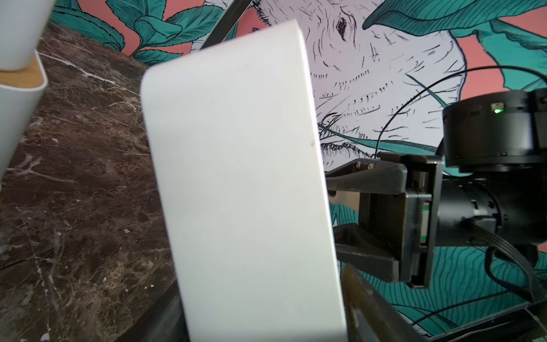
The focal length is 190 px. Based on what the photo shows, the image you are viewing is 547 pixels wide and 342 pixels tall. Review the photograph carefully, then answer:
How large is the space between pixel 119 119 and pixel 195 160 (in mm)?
424

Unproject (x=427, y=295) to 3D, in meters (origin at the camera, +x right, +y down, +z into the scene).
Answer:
(0.362, 0.275, 0.435)

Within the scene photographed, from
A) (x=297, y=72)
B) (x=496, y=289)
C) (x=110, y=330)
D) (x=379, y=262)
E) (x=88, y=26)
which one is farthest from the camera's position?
(x=88, y=26)

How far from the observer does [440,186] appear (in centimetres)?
13.8

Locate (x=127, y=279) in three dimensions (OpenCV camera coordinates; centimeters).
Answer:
(-17.3, 13.1, 23.5)

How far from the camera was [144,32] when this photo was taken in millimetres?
556

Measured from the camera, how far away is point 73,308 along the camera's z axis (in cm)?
18.9

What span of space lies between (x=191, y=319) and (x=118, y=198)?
0.30m

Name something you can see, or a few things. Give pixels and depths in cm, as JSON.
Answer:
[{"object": "white wall", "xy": [237, 177], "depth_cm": 5.8}]

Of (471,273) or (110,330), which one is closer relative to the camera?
(110,330)

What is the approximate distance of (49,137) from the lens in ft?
0.87

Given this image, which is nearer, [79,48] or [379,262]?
[379,262]

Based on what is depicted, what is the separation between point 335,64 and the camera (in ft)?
1.71

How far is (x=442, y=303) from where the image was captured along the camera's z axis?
1.391 ft

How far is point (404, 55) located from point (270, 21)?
396mm

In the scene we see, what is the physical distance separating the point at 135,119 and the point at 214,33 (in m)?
0.44

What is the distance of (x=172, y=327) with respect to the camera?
0.07 m

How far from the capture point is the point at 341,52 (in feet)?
1.69
